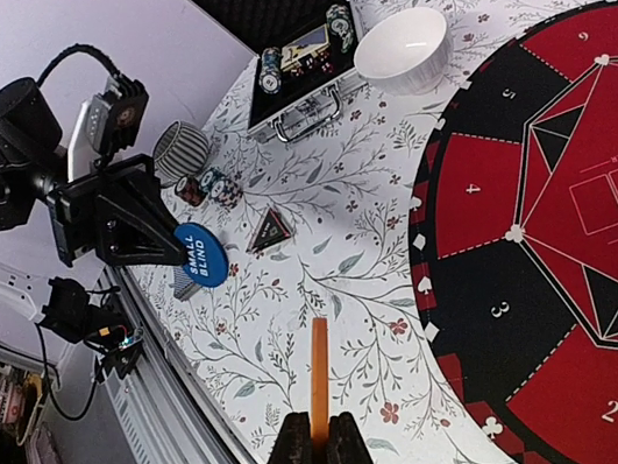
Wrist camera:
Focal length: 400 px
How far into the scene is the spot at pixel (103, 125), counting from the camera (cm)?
Roughly 23.4 cm
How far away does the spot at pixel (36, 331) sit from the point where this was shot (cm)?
Roughly 72.8 cm
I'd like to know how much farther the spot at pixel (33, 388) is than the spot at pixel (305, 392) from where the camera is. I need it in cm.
Roughly 41.8 cm
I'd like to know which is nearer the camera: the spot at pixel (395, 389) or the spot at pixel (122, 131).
The spot at pixel (122, 131)
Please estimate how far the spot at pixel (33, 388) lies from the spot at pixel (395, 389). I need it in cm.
Roughly 92.9 cm
